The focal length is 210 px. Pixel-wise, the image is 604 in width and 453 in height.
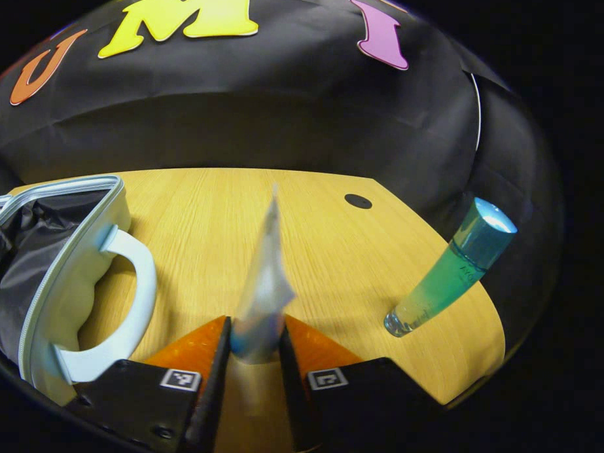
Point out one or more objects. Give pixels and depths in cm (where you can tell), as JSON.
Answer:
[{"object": "wooden table", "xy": [207, 221], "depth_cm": 23.8}, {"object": "upright squeeze tube", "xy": [266, 287]}]

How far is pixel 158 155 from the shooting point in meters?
0.324

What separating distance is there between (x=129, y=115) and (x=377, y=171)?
1.897ft

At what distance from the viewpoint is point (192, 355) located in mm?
72

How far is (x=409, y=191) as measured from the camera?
1.798ft

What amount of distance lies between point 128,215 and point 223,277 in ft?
0.467

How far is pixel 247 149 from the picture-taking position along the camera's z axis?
381 millimetres

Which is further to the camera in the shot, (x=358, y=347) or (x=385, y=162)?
(x=385, y=162)

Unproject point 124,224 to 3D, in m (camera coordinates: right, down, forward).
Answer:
(-0.187, -0.004, 0.161)

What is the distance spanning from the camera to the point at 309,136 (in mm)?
393

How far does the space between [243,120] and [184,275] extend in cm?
33.0

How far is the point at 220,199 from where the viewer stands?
0.945 feet

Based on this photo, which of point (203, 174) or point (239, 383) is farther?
point (203, 174)

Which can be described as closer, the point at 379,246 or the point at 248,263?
the point at 248,263

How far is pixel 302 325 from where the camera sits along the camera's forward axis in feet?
0.400

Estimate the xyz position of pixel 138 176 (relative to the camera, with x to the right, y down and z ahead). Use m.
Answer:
(-0.319, -0.119, 0.308)

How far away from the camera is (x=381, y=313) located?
0.579 feet

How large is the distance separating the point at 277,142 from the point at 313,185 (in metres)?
0.124
